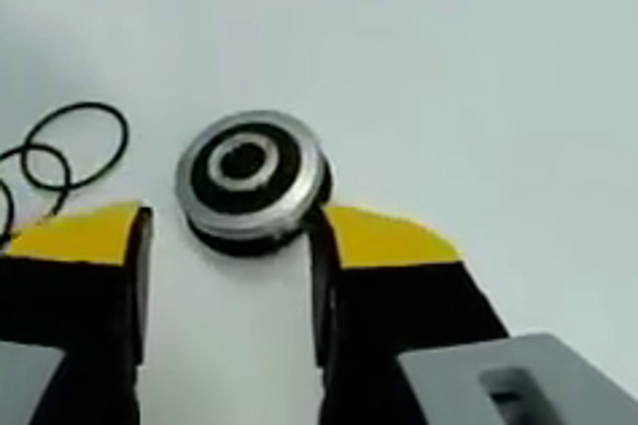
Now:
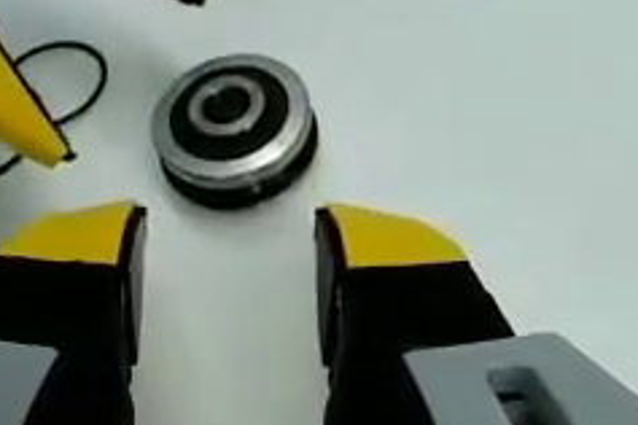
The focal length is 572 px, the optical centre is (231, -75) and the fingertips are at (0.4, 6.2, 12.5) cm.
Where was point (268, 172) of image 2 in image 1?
[284, 222]
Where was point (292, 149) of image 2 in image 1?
[306, 199]
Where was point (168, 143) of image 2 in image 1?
[190, 199]
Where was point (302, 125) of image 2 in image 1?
[315, 176]
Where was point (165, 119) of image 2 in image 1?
[186, 176]
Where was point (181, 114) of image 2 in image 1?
[201, 171]
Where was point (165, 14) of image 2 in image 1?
[179, 70]
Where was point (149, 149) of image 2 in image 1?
[173, 203]
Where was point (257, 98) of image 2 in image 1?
[271, 153]
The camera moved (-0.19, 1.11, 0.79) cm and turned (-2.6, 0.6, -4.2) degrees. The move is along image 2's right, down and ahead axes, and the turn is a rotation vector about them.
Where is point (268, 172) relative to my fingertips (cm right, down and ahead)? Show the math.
Same point in image 1: (284, 222)
Lens distortion: too large to triangulate
Depth by eye ≈ 12.8 cm
Right of the camera ≈ 0.9 cm
Down from the camera ≈ 5.9 cm
From the fingertips = (right, down, depth) - fingertips = (0.9, 5.9, 12.8) - (0.4, 6.2, 12.5) = (0.5, -0.3, 0.3) cm
Would closing now pinch that exact spot? yes
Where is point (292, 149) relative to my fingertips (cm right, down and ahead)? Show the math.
Same point in image 1: (306, 199)
Lens distortion: too large to triangulate
Depth by eye ≈ 13.1 cm
Right of the camera ≈ 1.5 cm
Down from the camera ≈ 5.4 cm
From the fingertips = (right, down, depth) - fingertips = (1.5, 5.4, 13.1) - (0.4, 6.2, 12.5) = (1.1, -0.8, 0.6) cm
Would closing now pinch that exact spot? maybe
